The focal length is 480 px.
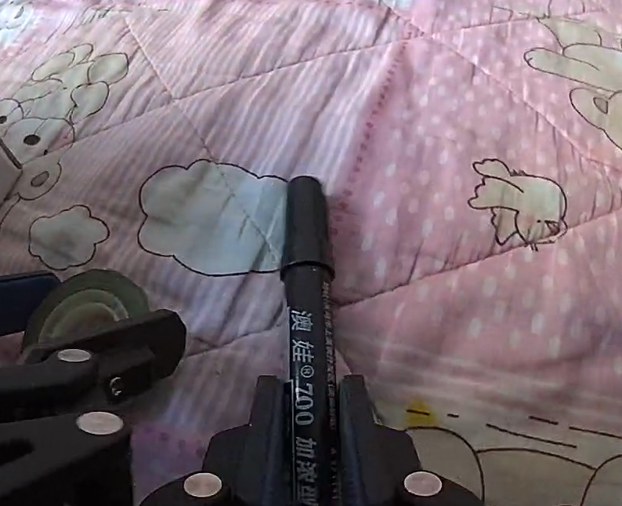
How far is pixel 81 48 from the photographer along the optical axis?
0.25 metres

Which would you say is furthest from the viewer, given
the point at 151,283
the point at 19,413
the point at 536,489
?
the point at 151,283

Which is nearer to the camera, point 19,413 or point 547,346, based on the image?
point 19,413

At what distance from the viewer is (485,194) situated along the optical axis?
0.15 metres

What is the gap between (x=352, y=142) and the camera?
0.17 meters

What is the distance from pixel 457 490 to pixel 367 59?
0.18 meters

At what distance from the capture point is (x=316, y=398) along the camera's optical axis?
114 mm

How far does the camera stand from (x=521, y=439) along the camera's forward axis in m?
0.11

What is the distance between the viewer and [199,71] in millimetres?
211

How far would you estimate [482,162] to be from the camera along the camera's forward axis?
0.530 ft

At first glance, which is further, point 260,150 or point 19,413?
point 260,150

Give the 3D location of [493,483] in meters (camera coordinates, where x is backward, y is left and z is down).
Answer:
(-0.107, -0.047, 0.058)

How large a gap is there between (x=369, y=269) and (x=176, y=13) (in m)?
0.20

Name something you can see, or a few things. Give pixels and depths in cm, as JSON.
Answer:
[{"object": "black marker", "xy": [309, 375], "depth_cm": 11.9}]

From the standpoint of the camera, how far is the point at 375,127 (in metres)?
0.18

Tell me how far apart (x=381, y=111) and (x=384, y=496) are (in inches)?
5.70

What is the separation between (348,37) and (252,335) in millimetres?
151

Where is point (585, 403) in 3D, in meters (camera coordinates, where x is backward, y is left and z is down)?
(-0.113, -0.076, 0.041)
